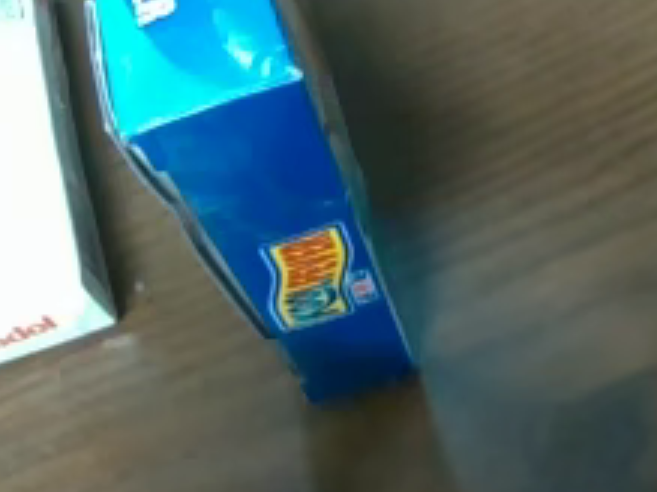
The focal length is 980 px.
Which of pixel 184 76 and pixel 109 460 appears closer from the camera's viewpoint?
pixel 184 76

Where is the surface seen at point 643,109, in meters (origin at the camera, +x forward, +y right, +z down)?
(0.229, 0.076, -0.033)

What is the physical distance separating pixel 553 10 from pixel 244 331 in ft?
0.378

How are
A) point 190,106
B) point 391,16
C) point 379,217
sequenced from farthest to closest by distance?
point 391,16 → point 379,217 → point 190,106

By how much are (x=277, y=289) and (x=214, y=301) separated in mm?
70

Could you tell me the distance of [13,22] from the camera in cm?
25.5

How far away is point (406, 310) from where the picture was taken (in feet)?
0.716

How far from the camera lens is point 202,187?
5.30 inches

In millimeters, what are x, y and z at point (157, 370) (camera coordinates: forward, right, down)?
(225, -38, 28)

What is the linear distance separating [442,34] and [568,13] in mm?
33

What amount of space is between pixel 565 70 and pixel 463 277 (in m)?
0.062

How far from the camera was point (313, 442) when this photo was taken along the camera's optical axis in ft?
0.685

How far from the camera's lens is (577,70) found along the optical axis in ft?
0.784

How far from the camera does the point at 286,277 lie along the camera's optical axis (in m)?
0.160

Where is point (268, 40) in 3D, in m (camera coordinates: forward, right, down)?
(0.123, -0.007, -0.026)

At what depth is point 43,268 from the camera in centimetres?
21.5

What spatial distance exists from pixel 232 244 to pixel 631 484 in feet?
0.315

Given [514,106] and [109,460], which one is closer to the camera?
[109,460]

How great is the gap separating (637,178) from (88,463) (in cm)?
13.8

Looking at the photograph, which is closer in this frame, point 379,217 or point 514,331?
point 514,331

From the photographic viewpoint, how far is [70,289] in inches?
8.42

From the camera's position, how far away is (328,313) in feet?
0.573

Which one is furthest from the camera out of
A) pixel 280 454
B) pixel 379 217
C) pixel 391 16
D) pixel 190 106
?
pixel 391 16
